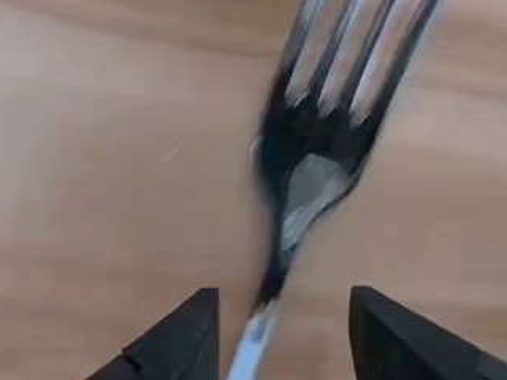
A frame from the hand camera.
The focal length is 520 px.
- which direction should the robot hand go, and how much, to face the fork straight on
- right 0.8 centimetres, up 3.3 centimetres
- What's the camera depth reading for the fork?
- 12.0 centimetres
